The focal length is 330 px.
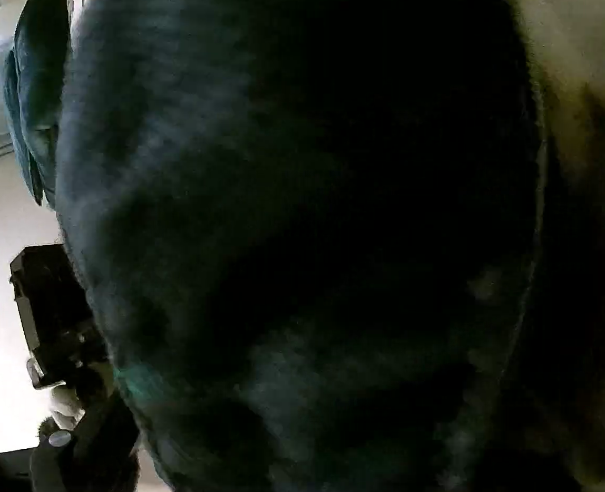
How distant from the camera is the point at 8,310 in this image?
1.61 meters

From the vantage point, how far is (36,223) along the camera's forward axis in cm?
188.4

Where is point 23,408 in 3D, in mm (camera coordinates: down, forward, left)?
(1068, 1397, 1886)

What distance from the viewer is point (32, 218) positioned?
1874 mm

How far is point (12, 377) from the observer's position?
4.631ft

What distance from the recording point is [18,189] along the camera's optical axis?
183.6 centimetres

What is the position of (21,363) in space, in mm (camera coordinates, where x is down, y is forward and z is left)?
(765, 1527, 1940)

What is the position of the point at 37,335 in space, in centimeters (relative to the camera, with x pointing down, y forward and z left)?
(7.6, 21.8, 24.3)

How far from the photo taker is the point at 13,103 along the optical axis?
828mm

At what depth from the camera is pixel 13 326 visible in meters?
1.60

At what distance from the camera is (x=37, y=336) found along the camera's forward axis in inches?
8.58

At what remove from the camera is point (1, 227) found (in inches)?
67.44
